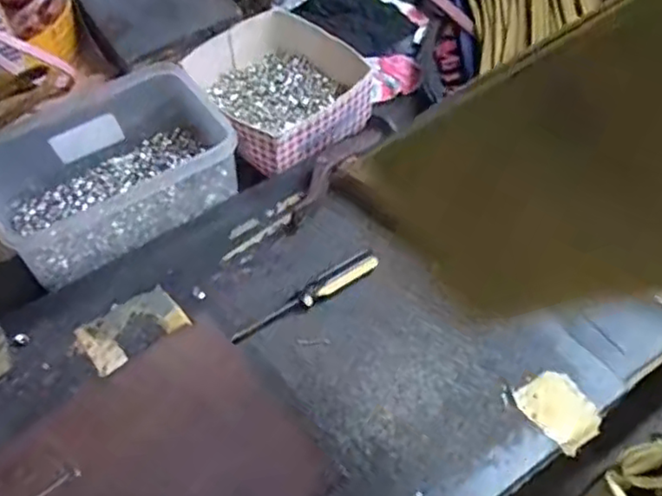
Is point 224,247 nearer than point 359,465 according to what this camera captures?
No

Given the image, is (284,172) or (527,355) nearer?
(527,355)

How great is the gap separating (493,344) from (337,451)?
0.14 meters

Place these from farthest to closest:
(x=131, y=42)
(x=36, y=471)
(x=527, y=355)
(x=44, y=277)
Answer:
(x=131, y=42), (x=44, y=277), (x=527, y=355), (x=36, y=471)

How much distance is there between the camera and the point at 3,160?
52.4 centimetres

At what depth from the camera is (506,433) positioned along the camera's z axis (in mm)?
427

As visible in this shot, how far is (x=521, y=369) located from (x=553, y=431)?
0.148ft

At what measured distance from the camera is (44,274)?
0.51 m

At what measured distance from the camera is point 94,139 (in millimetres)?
571

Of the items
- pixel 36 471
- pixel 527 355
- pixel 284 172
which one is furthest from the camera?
pixel 284 172

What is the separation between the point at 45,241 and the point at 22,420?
0.18 m

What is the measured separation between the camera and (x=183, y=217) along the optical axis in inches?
21.37

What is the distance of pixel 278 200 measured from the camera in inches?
21.42

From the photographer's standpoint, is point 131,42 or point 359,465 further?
point 131,42

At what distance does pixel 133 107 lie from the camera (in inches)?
23.09

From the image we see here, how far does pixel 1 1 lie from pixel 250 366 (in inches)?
17.04

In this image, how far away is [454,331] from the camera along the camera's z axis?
472mm

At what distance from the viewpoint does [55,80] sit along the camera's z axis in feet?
2.21

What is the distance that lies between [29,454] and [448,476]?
0.25 metres

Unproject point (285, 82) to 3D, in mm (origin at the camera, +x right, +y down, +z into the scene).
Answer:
(-45, -163, 642)

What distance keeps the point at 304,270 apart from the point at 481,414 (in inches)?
6.42

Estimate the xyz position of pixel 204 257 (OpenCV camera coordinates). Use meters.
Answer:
(-0.099, 0.007, 0.507)

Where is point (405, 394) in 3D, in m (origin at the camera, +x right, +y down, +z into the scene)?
(0.050, 0.098, 0.443)
